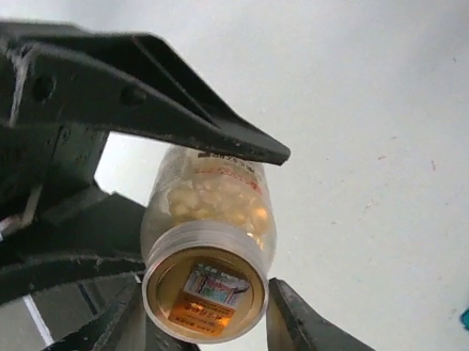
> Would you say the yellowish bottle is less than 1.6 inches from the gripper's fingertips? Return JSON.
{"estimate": true}
